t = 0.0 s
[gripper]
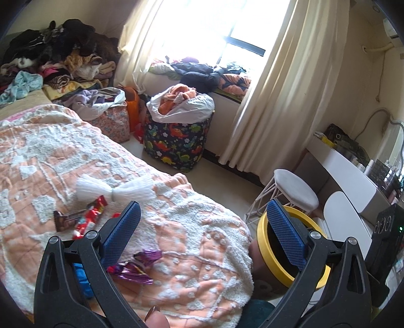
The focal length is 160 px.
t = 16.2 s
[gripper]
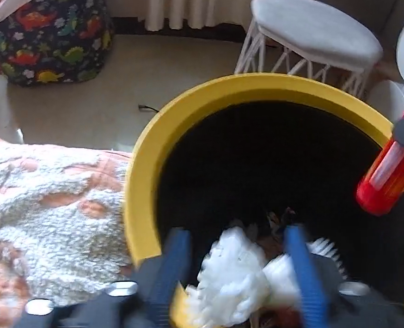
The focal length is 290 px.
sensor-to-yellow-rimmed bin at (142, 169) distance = 19 centimeters
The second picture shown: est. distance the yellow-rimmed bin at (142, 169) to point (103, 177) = 6 centimeters
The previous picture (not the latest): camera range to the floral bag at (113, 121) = 110 centimeters
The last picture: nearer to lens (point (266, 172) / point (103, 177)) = Point (103, 177)
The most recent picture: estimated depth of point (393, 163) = 16 centimeters
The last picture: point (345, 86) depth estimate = 59 centimeters
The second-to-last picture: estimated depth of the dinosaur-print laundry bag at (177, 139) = 109 centimeters
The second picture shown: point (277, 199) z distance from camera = 39 centimeters
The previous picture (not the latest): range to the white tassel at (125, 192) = 23 centimeters
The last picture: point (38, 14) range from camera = 72 centimeters
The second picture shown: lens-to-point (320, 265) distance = 9 centimeters
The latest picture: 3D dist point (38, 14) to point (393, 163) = 100 centimeters
